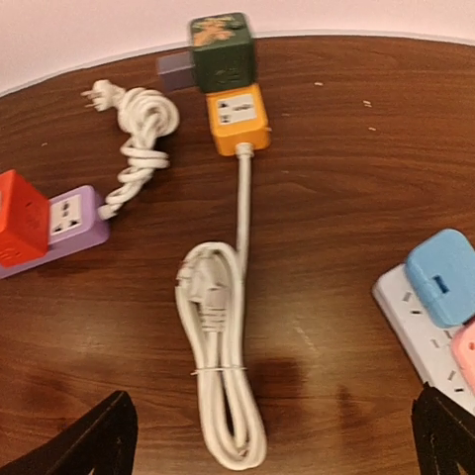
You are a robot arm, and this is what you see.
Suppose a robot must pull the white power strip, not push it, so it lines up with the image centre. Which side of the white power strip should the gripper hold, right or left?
left

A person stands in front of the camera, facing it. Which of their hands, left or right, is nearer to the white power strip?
left

